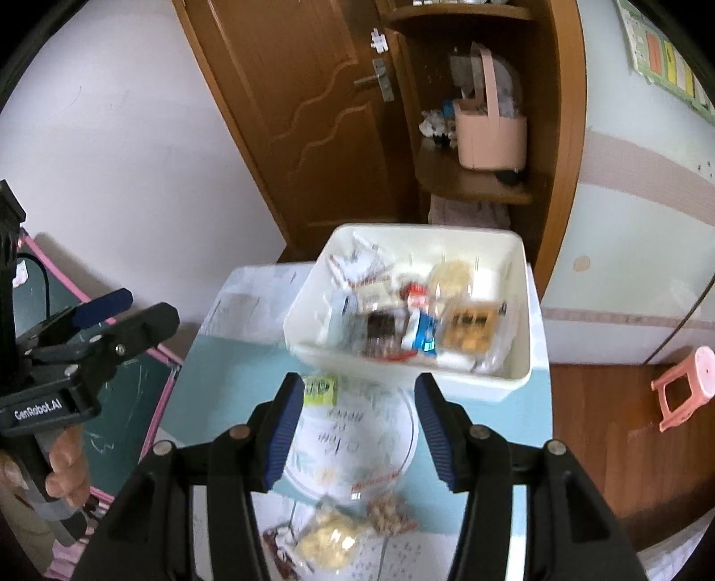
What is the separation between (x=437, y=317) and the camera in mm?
380

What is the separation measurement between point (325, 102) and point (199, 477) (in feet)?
4.080

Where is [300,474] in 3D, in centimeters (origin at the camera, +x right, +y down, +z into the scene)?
(-7.7, 22.4, 31.5)

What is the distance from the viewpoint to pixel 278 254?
5.263 ft

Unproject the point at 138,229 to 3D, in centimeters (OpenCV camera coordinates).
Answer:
(-81.6, -29.3, 74.4)

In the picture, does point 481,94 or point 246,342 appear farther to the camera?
point 481,94

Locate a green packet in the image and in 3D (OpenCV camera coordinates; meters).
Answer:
(320, 390), at (-0.053, 0.115, 0.368)

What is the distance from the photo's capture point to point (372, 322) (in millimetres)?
382

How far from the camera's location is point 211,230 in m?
1.098

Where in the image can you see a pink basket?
[489,139]

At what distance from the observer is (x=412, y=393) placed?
34.9 cm

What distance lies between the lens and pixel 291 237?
163.7 cm

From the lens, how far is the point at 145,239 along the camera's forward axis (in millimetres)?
780

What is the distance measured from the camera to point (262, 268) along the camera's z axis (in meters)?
0.604

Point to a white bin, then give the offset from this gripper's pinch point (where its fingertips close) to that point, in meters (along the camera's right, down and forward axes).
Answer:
(447, 380), offset (0.095, 0.041, 0.147)

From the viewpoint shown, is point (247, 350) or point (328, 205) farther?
point (328, 205)

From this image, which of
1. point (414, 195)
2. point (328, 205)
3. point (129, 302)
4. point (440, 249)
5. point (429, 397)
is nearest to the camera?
point (429, 397)

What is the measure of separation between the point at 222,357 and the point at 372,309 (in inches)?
12.06

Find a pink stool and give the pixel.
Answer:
(703, 369)

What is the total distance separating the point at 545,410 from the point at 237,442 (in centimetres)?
36.4

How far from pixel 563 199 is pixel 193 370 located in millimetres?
809
